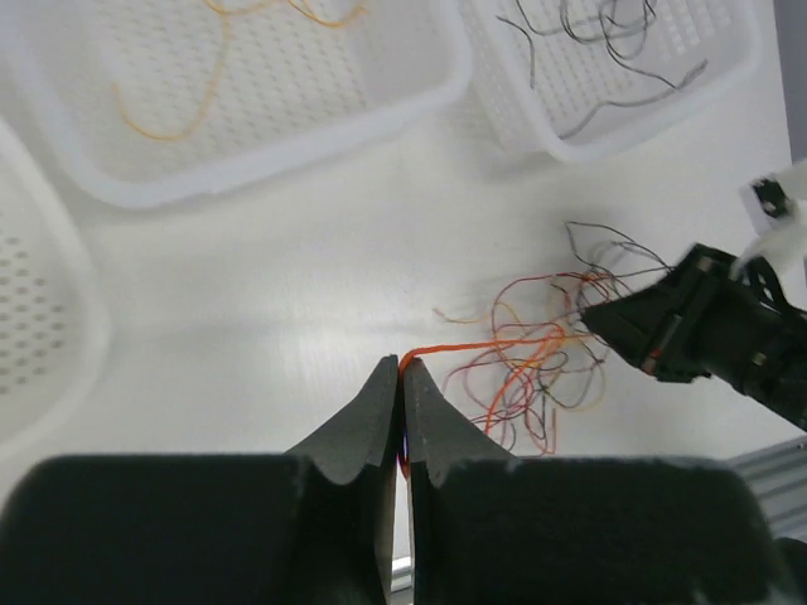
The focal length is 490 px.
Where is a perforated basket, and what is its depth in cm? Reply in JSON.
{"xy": [307, 91], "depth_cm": 40.5}
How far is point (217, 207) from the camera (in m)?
0.384
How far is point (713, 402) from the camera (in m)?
0.522
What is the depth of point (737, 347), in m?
0.314
